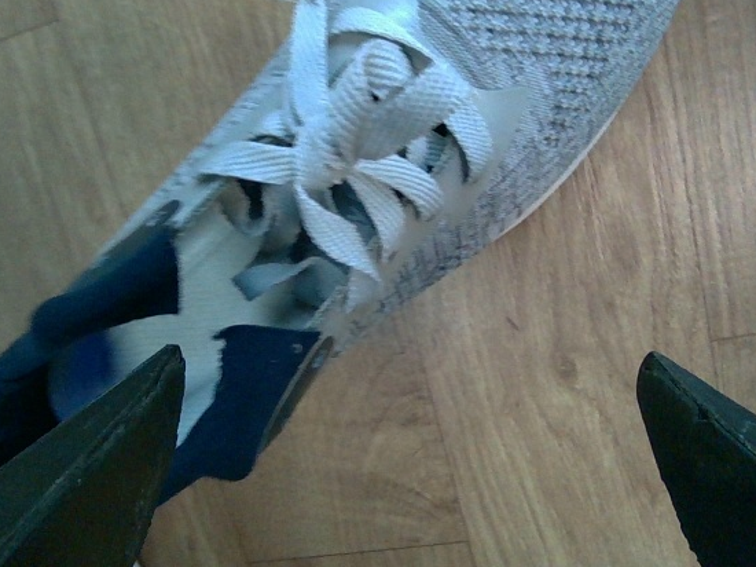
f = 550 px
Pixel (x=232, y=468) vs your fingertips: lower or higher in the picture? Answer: lower
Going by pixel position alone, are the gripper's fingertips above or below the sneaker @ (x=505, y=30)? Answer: below
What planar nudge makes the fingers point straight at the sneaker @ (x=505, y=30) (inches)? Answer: right: 1.0 / up: 1.9
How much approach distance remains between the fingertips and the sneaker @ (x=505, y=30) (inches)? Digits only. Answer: 2.4
